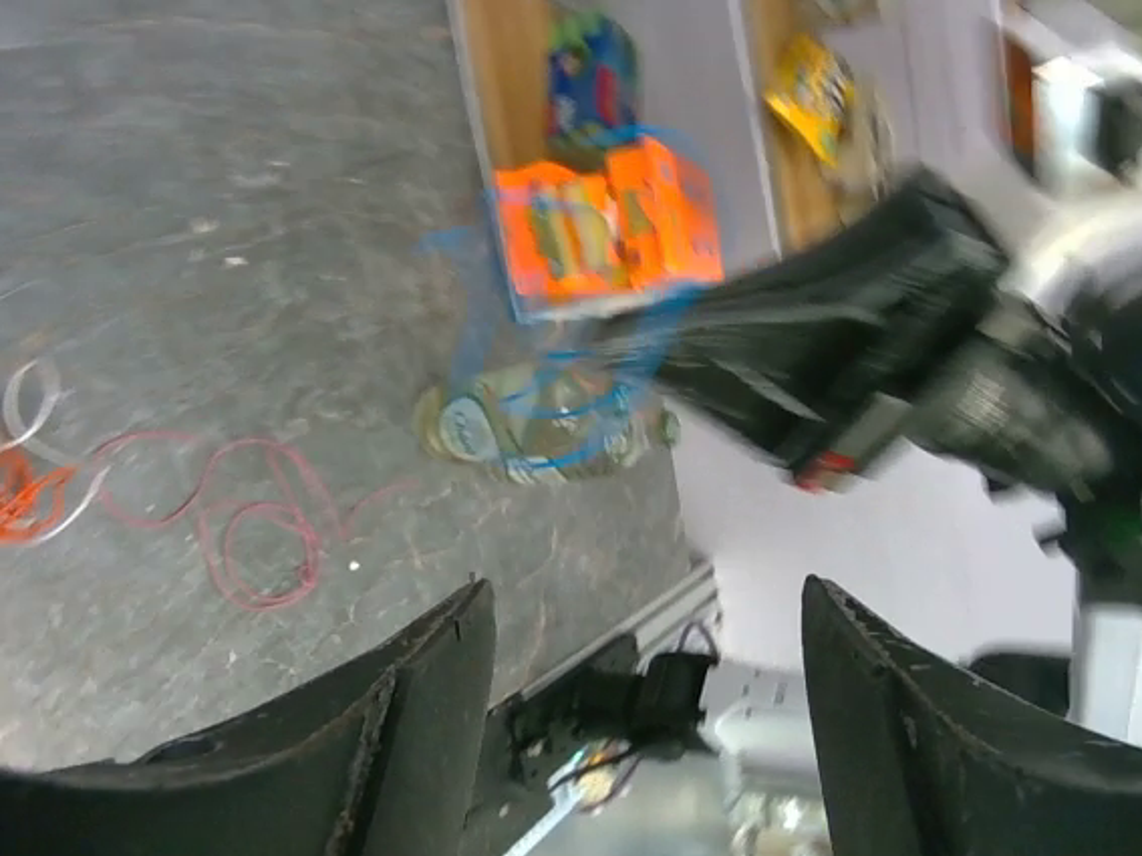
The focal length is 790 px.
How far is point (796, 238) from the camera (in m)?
0.580
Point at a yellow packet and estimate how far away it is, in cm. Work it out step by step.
Pixel: (812, 95)
Edges: (780, 59), (845, 124)
Apparent size = √((845 - 780)² + (124 - 59)²) = 92 px
Physical size ≈ 6.7 cm
Distance = focal length · physical size / apparent size = 790 · 6.7 / 92 = 57.5 cm
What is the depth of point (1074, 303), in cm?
29.2
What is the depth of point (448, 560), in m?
0.605
